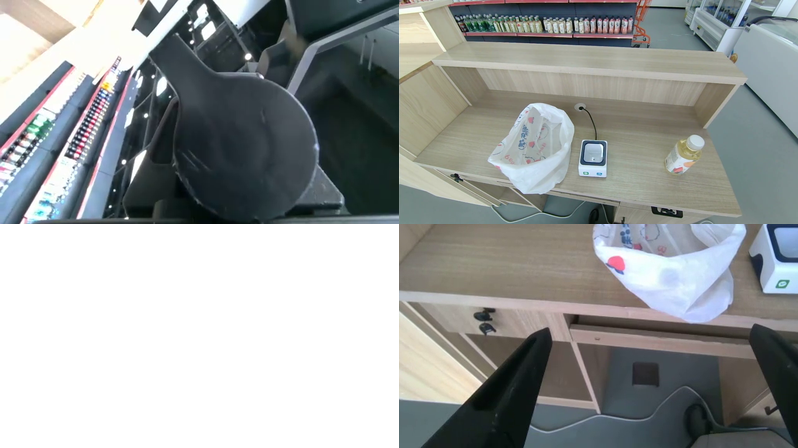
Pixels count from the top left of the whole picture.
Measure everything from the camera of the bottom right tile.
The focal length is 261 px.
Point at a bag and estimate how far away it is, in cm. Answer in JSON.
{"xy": [671, 248], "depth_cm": 51.2}
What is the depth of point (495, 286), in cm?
45.9
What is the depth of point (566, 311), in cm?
45.3
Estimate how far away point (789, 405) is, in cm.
10.2
